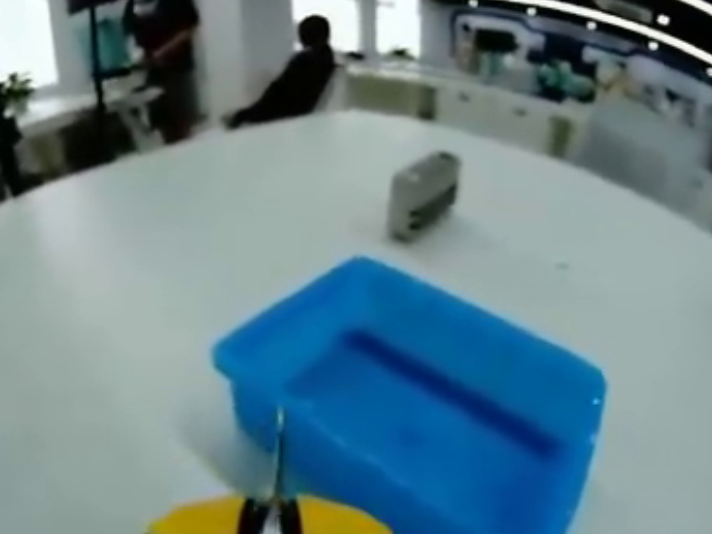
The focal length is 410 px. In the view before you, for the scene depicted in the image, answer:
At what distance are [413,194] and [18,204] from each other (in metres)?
0.574

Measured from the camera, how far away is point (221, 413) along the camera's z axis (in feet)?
0.689

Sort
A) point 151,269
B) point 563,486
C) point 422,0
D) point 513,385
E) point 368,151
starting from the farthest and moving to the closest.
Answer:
1. point 422,0
2. point 368,151
3. point 151,269
4. point 513,385
5. point 563,486

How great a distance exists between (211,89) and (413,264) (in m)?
3.926

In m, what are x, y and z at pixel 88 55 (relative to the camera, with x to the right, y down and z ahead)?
(-1.054, -0.930, 1.280)

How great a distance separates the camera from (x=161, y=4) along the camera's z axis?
1716 millimetres

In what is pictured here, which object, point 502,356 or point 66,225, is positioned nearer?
point 502,356

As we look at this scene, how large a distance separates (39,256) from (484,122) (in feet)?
8.272

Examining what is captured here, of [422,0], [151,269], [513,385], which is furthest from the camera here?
[422,0]

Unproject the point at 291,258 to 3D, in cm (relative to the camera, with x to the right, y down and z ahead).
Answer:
(-5.8, -0.8, 36.5)

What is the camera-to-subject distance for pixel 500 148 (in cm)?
84.9

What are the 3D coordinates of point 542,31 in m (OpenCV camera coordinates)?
(2.477, -2.882, 4.127)

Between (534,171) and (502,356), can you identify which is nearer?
(502,356)

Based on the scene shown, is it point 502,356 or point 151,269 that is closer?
point 502,356

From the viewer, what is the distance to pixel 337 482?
0.161 meters

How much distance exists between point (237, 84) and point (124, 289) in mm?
3656

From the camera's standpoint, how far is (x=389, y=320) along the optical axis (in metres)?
0.257

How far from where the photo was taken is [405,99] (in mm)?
3410

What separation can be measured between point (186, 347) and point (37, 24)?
4.284 m

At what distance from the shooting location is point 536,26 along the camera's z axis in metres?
4.179

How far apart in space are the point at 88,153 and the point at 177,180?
7.625ft

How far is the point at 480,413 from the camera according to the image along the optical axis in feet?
0.739

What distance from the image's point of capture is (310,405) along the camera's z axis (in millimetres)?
221
